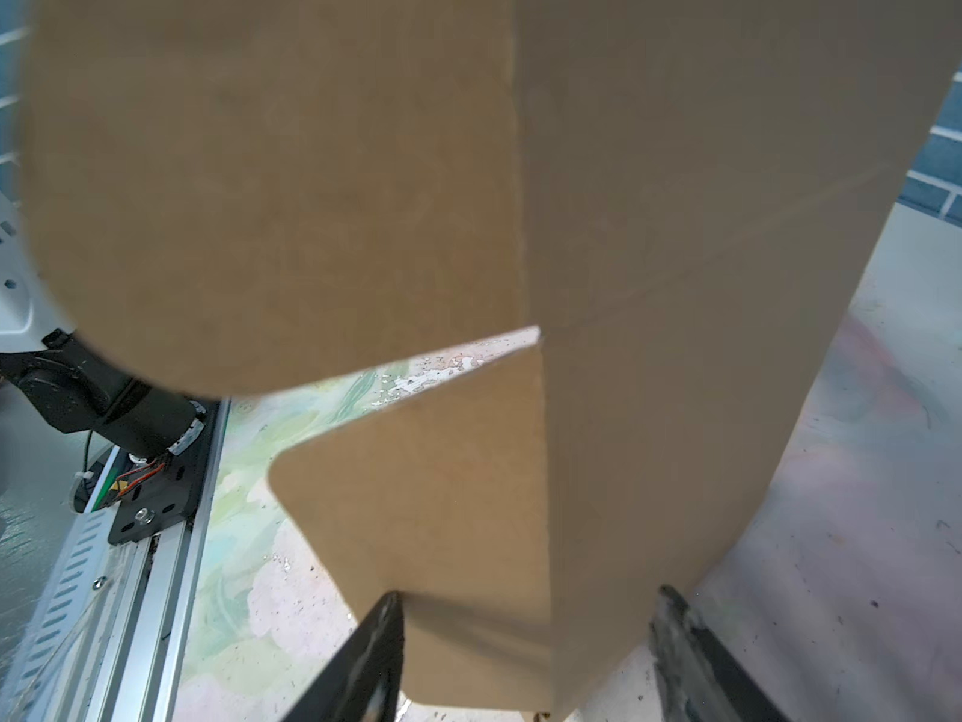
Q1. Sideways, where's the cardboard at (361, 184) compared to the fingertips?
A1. 0.019m to the left

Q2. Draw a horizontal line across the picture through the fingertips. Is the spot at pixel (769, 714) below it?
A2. yes

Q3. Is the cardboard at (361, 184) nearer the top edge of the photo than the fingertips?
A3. yes

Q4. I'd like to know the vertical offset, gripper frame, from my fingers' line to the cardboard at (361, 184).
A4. 0.085m up

